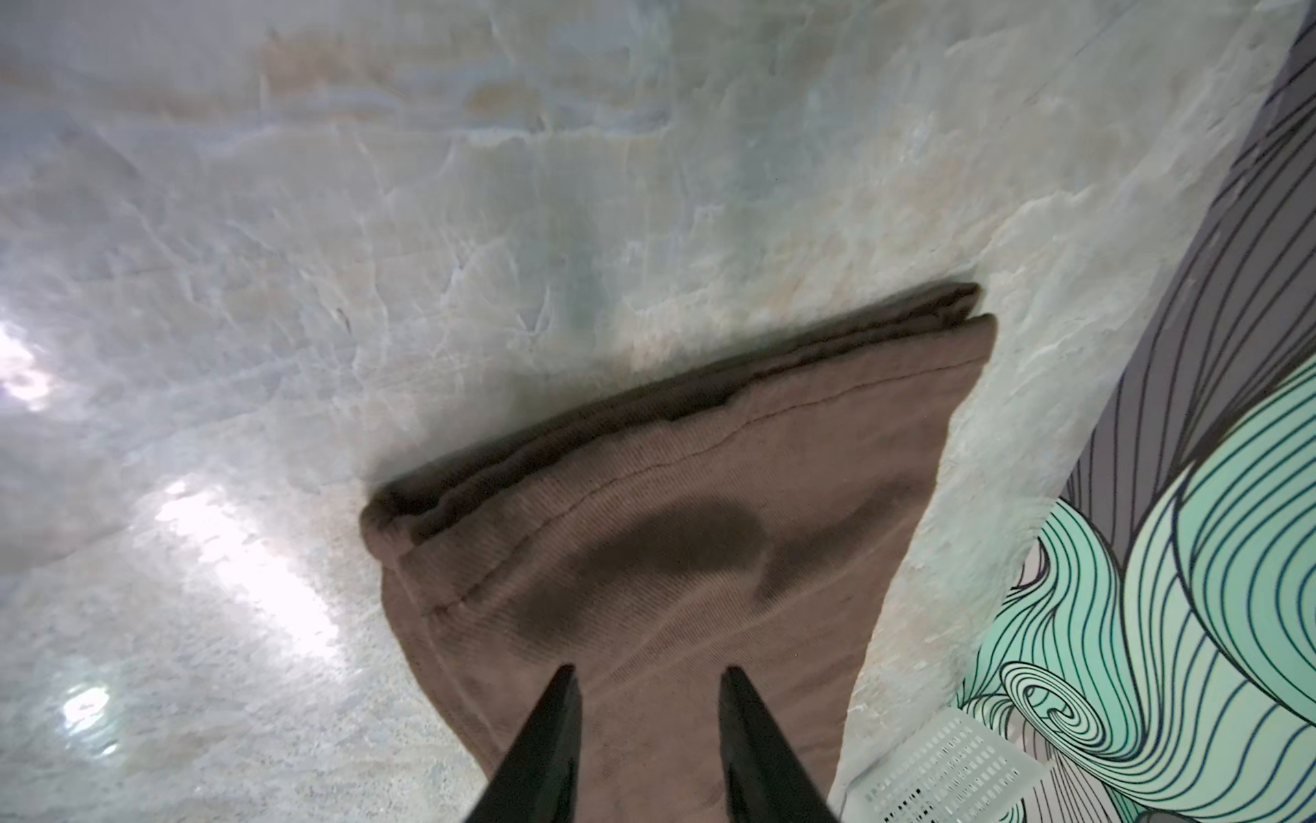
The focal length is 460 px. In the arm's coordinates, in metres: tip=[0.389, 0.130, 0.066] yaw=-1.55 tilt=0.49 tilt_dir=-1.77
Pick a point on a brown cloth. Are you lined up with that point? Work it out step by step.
Brown cloth: at (683, 533)
Spot straight below the gripper: (574, 548)
Offset right in the image ≈ 0.038 m
Offset up in the image ≈ -0.016 m (measured in the arm's xy plane; from this camera angle, the point appears above the landing spot)
Image right, in the arm's axes = (cos(yaw), sin(yaw)) = (cos(-1.55), sin(-1.55)) = (0.021, -1.000)
Image up, in the arm's axes = (-sin(yaw), cos(yaw)) = (1.000, 0.021)
Move = offset right · image right + offset up · image up = 0.038 · (0.021, -1.000) + (-0.016) · (1.000, 0.021) = (-0.015, -0.038) m
Goal = tip + move = (0.389, 0.130) + (-0.015, -0.038) = (0.374, 0.092) m
Length of the move = √((-0.015)² + (-0.038)²) = 0.041 m
Lined up (within 0.02 m)? 0.041 ≥ 0.02, so no
